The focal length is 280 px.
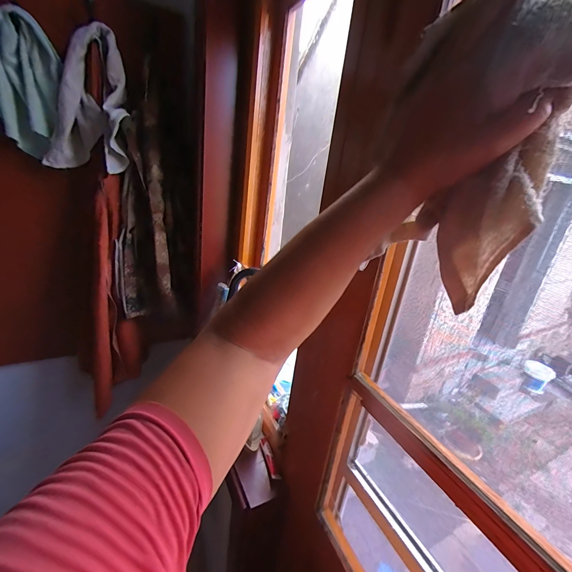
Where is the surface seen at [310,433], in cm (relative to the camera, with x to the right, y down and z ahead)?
(5.2, 31.9, 61.4)

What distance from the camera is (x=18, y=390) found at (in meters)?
0.997

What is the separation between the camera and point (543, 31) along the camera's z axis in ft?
0.598

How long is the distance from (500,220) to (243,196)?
642 millimetres

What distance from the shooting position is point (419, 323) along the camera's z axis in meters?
2.303

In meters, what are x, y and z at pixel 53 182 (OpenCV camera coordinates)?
(-0.661, -0.295, 0.806)

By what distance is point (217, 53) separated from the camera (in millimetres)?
659

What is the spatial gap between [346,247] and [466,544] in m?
2.162

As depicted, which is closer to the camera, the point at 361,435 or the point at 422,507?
the point at 361,435

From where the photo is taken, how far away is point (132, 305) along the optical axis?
0.912 metres

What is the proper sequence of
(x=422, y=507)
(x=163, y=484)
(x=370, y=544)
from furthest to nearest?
(x=422, y=507) → (x=370, y=544) → (x=163, y=484)

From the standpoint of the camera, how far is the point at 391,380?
2.414 m

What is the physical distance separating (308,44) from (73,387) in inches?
103.50

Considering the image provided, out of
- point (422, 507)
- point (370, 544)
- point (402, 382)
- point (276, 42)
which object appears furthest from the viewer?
point (402, 382)

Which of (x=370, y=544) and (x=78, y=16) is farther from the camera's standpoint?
(x=370, y=544)

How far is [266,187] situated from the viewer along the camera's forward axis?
0.813m

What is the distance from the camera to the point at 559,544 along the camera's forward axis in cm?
162.6

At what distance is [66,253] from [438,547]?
7.988 ft

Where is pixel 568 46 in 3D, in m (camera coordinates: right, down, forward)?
(0.178, -0.151, 0.179)

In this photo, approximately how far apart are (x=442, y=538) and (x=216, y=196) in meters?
2.209

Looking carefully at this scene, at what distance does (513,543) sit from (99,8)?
3.773ft

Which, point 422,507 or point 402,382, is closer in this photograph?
point 422,507

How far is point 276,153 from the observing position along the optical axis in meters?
0.759
